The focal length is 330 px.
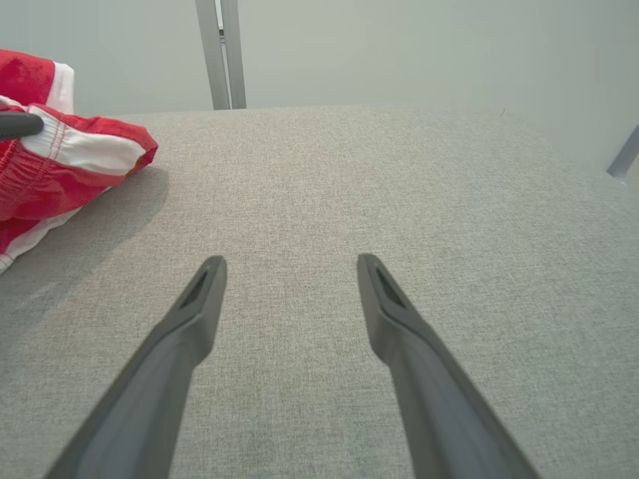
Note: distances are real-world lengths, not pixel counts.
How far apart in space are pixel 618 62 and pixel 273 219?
0.909 meters

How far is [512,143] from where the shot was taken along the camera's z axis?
388 mm

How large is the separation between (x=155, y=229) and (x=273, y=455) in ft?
0.575

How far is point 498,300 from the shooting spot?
227 millimetres

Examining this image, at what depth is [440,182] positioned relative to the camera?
31.4cm

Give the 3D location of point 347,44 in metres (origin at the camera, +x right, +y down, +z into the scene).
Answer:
(0.058, -0.404, 0.686)

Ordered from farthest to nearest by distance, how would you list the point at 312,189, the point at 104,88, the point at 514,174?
the point at 104,88 > the point at 514,174 > the point at 312,189

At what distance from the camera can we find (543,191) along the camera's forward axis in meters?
0.319

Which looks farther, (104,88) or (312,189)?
(104,88)

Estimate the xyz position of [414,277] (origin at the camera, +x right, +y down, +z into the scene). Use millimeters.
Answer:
(64, 26, 232)

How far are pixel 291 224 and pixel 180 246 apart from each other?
8.6 cm

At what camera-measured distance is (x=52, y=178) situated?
0.183m

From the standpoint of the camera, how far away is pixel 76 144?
185 millimetres

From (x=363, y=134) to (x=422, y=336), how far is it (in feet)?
1.102

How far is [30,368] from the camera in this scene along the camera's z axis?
0.165m

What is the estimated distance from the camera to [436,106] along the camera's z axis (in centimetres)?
47.5

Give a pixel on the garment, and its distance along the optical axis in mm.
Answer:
(6, 179), 165 mm

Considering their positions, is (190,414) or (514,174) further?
(514,174)
